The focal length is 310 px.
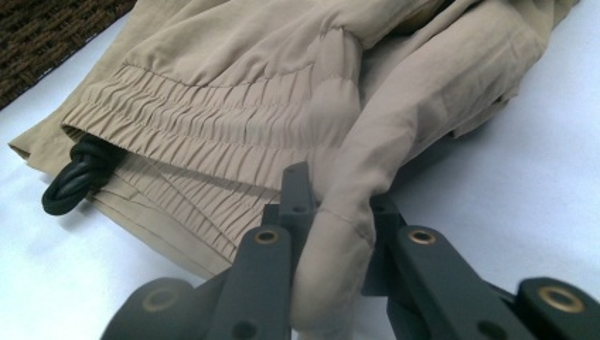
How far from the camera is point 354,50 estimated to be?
4.27 inches

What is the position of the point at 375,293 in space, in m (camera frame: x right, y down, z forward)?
(0.019, 0.032, 0.078)

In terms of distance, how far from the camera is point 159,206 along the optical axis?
0.536 feet

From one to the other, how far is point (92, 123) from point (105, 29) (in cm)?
17.9

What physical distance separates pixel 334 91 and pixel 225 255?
3.01 inches

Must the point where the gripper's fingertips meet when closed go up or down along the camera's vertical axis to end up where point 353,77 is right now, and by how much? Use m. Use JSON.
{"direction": "up", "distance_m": 0.038}

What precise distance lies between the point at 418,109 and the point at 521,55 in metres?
0.040

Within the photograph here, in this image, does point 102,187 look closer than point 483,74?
No

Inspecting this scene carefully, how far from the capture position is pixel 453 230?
11.9 cm

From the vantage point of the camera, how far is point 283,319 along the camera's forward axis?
4.9cm

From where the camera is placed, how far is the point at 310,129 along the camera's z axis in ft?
0.348

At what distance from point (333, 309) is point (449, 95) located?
6.2 centimetres

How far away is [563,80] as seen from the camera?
5.57 inches

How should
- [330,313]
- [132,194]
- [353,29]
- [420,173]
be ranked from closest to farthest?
[330,313] → [353,29] → [420,173] → [132,194]

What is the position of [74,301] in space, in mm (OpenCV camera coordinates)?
(-115, 67, 156)

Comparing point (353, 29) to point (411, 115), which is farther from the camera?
point (353, 29)

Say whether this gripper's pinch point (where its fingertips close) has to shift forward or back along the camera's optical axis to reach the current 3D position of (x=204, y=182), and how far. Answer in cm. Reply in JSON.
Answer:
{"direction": "forward", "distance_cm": 4.2}

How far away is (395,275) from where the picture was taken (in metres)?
0.072

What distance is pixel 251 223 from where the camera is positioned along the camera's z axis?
12.6cm

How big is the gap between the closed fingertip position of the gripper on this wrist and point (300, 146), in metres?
0.018

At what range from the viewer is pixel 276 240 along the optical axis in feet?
0.231

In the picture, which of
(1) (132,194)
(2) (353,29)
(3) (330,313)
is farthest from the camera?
(1) (132,194)

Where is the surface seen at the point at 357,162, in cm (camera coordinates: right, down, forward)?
(1.4, -0.2, 7.7)

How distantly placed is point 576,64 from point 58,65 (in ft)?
1.259

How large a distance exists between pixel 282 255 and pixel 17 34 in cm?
32.7

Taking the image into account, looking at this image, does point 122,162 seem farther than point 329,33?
Yes

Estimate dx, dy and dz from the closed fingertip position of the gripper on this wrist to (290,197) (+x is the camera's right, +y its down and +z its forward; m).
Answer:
(-0.011, 0.001, -0.029)
